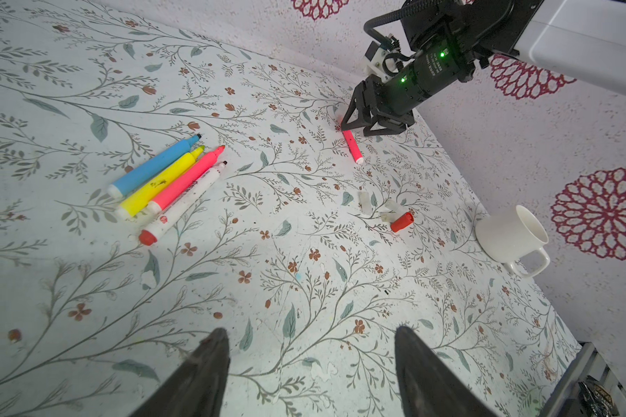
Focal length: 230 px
- do the fingertips undershoot the red cap located at (x=401, y=222) when the gripper goes 6.9 inches forward?
= yes
- From the red cap located at (x=401, y=222), in which camera directions and by how much does the pink pen located at (x=352, y=147) lie? Left/right, up/down, forward/back please. (Unit: inches) No need to be exact. Use signs: + is right and up and forward.
= -3, +5, +3
